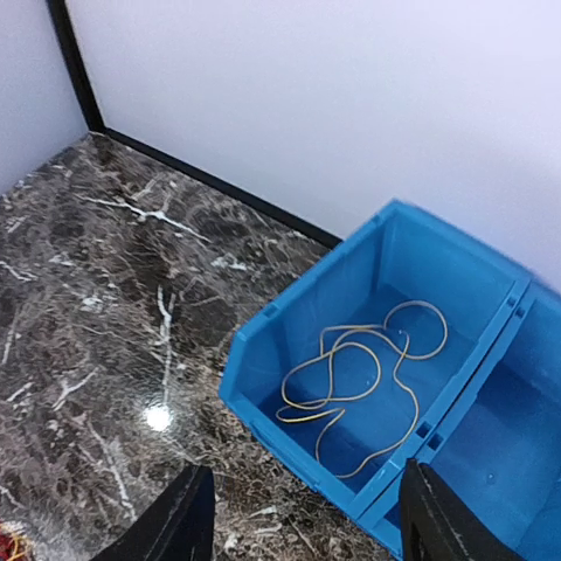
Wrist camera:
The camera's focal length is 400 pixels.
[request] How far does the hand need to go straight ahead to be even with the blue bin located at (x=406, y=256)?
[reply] 308 millimeters
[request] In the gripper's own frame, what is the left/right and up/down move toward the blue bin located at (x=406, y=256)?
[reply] Right 100 millimeters, down 61 millimeters
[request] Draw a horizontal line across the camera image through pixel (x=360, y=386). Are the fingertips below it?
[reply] Yes
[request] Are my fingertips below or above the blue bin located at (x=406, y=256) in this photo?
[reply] Below
